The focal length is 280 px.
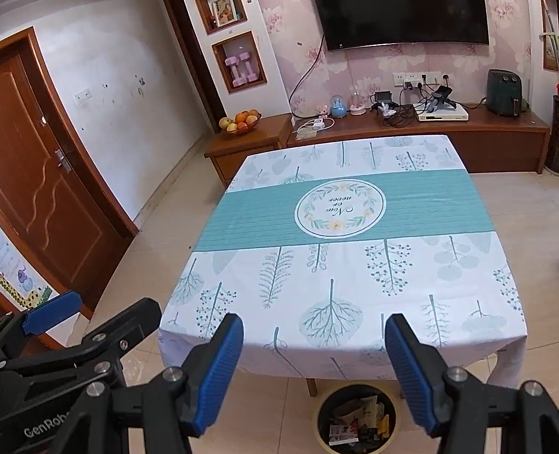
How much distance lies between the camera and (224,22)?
1451 millimetres

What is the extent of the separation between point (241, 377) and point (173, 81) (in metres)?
3.059

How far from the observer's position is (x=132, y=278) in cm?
178.7

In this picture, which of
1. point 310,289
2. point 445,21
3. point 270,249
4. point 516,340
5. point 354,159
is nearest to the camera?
point 516,340

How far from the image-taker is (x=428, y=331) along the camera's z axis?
13.53 inches

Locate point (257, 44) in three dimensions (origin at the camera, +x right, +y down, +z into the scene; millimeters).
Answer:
(-175, -1161, 1518)

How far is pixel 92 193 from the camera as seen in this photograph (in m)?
1.950

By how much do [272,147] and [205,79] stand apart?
2216mm

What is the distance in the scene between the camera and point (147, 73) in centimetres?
237.7

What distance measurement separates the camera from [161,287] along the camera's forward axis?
1609 millimetres

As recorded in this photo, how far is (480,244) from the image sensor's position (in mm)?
415

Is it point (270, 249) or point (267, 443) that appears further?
point (267, 443)

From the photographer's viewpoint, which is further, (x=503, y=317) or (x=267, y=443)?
(x=267, y=443)

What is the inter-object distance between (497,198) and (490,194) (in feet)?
0.186

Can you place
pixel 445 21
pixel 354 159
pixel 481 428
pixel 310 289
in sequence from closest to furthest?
pixel 481 428 → pixel 310 289 → pixel 354 159 → pixel 445 21

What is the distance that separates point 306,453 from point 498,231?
1.355m

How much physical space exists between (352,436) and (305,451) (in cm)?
27.3

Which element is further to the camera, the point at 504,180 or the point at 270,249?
the point at 504,180

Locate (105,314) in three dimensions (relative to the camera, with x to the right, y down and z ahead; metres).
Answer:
(-1.224, 0.567, 1.612)

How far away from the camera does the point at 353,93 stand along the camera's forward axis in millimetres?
1713

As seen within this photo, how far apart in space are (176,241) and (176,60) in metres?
2.295

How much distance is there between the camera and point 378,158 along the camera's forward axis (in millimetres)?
711

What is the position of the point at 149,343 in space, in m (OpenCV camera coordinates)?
(-0.720, 0.604, 1.310)
